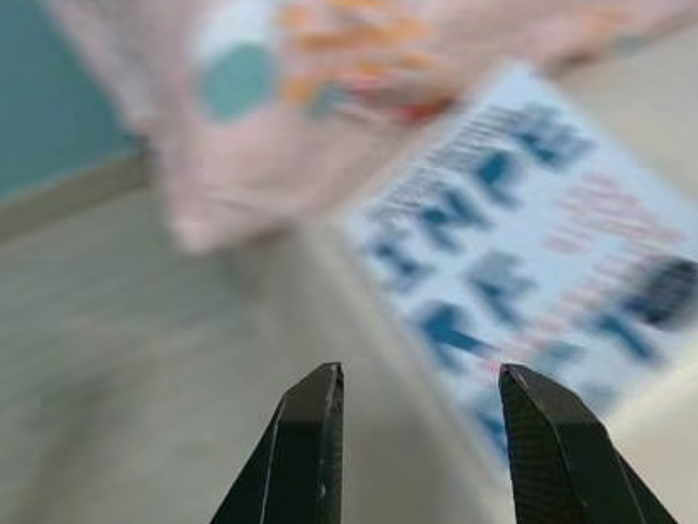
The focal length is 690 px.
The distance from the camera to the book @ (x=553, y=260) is 33 centimeters.
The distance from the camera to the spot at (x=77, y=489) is 81 centimeters.
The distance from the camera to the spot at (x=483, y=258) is 35 centimeters.
